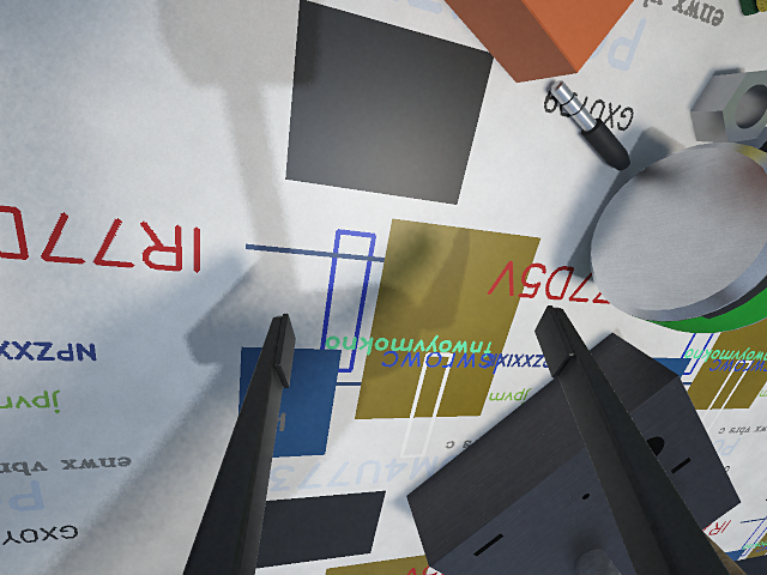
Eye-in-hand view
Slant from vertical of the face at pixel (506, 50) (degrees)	0
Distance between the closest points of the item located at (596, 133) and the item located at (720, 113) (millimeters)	44
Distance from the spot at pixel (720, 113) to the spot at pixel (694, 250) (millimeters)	84
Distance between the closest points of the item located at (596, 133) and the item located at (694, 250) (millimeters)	6
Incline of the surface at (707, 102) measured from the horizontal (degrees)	90
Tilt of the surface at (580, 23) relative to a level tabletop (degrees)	0
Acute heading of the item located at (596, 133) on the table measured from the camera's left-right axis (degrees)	37
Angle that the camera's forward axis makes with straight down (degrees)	27
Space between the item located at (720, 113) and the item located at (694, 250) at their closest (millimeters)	18
